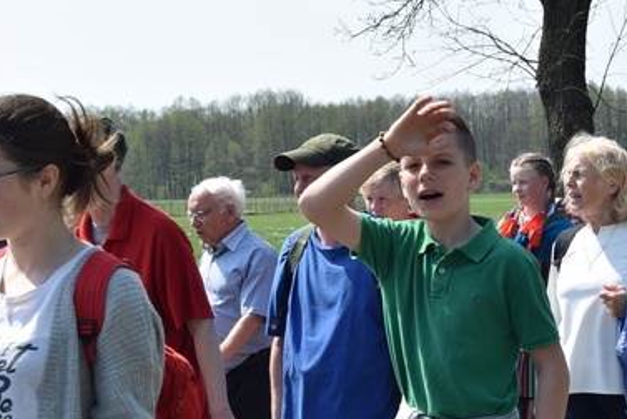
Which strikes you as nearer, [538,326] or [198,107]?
[538,326]

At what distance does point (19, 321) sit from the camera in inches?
110

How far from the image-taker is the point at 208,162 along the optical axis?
3162cm

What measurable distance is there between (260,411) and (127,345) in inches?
178

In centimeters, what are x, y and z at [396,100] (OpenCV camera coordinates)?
(113, -147, 1784)

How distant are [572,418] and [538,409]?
6.29ft

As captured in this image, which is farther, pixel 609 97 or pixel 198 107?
pixel 198 107

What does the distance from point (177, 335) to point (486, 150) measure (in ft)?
35.8

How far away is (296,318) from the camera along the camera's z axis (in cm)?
474

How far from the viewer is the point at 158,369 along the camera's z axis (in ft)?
9.21

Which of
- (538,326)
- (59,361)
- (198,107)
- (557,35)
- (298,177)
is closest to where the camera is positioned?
(59,361)

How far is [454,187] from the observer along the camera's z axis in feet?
12.2

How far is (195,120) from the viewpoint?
113 feet

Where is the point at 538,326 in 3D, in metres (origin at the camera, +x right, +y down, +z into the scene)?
(0.63, 0.33, 3.64)

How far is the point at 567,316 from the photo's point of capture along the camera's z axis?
5734 millimetres

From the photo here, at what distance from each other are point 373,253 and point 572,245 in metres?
2.23

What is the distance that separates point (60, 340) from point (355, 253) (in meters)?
1.36

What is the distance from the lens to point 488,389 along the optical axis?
369 centimetres

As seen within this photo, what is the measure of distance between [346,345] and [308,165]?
36.2 inches

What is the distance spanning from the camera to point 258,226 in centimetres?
3287

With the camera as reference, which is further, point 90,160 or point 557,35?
point 557,35

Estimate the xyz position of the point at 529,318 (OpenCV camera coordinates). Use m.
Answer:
(0.61, 0.30, 3.65)

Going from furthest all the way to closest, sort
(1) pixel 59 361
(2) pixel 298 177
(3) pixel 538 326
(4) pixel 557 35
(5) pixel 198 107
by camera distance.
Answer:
(5) pixel 198 107 → (4) pixel 557 35 → (2) pixel 298 177 → (3) pixel 538 326 → (1) pixel 59 361
